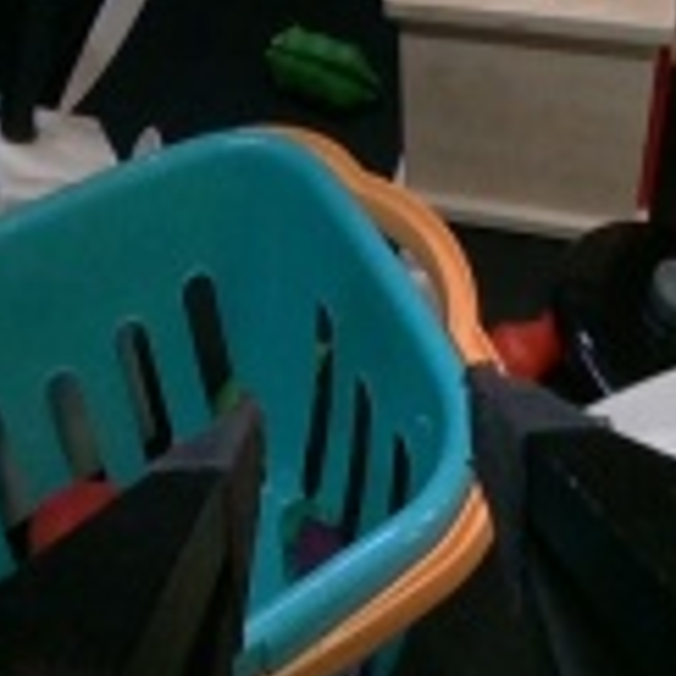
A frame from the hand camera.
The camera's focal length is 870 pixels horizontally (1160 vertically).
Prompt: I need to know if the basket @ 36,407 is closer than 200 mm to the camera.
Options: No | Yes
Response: No

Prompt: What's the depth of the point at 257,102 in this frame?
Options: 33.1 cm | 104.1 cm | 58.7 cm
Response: 58.7 cm

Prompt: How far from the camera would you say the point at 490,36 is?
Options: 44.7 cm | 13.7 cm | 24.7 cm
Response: 44.7 cm

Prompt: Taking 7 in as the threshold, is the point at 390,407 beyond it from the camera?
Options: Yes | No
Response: Yes

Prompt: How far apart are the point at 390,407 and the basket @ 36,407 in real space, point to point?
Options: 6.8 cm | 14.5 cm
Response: 14.5 cm

